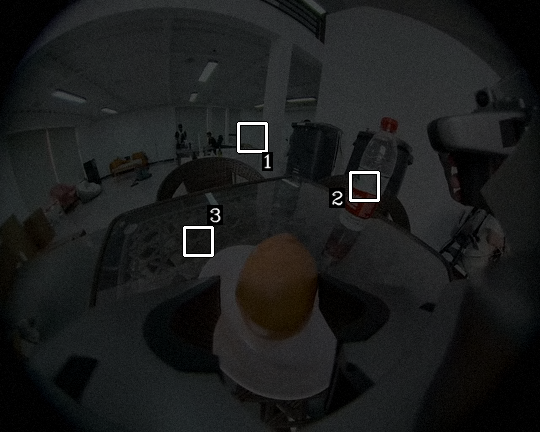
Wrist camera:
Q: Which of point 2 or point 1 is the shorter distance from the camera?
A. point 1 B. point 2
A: B.
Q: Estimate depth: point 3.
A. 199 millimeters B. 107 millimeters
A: A.
